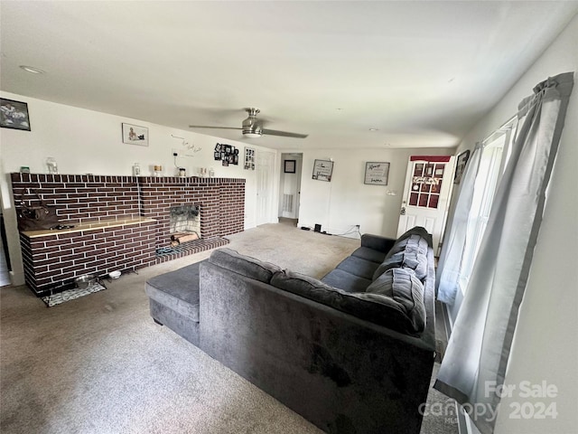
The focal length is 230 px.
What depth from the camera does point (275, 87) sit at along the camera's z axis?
1940mm

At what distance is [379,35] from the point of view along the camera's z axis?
117 cm

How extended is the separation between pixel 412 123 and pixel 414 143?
176cm

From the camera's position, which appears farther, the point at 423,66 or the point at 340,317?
the point at 423,66

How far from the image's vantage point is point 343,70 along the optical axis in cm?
159

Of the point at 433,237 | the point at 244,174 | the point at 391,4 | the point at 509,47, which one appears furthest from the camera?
the point at 244,174

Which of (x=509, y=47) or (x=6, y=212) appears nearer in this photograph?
(x=509, y=47)

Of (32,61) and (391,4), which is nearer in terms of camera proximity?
(391,4)

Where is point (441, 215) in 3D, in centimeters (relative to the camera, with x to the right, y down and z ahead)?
(290, -3, 443)

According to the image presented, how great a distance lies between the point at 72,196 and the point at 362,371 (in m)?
3.65

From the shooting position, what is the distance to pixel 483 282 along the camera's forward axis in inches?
49.3

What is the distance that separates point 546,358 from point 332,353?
2.67ft

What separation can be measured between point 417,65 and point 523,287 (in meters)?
1.35

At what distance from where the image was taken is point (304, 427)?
1.37 m

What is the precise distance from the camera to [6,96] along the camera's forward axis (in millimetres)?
2434

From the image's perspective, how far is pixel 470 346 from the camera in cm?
127

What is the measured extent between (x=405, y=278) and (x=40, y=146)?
13.2 ft

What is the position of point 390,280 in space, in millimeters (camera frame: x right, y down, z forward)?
(665, 417, 1522)

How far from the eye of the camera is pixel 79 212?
296cm

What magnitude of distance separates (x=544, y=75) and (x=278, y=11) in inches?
55.3

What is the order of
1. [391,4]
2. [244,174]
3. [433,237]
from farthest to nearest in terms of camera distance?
1. [244,174]
2. [433,237]
3. [391,4]

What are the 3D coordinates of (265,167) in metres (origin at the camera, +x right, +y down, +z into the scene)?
(-0.64, -1.32, 6.24)

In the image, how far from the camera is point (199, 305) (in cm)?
177
